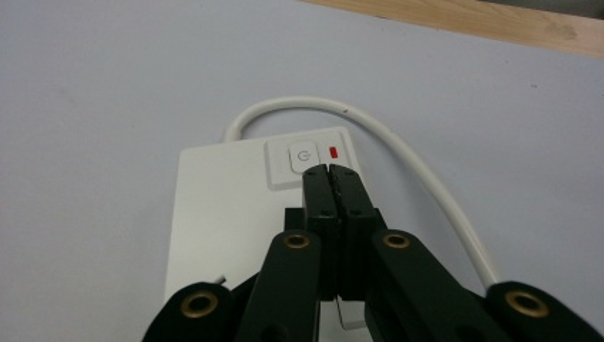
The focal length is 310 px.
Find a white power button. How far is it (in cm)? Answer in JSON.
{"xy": [302, 150], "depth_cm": 14.4}
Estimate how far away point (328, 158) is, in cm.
14.1
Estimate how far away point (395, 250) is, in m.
0.067
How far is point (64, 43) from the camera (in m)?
0.261
